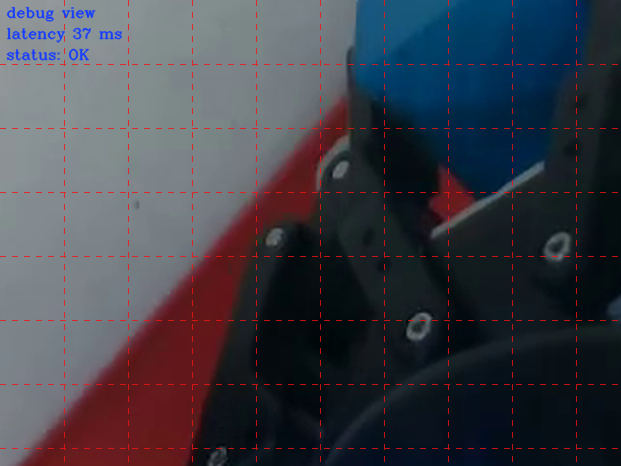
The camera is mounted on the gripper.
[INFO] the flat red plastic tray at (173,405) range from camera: 527 millimetres.
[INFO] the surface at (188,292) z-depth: 481 millimetres.
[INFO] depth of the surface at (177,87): 433 millimetres.
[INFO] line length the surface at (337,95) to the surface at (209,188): 68 millimetres.
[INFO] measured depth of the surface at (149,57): 427 millimetres.
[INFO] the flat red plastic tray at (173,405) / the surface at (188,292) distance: 70 millimetres.
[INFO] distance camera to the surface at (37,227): 483 millimetres.
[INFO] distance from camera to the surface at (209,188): 458 millimetres.
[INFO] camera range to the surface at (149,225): 474 millimetres.
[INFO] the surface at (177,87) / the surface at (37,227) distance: 94 millimetres.
